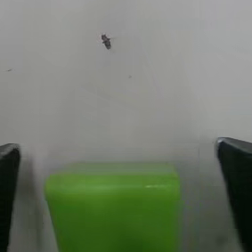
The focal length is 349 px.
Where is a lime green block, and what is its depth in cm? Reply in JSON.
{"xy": [115, 219], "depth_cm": 8.2}
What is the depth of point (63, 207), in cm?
8.4
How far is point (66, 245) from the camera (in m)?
0.09
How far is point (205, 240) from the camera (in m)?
0.09
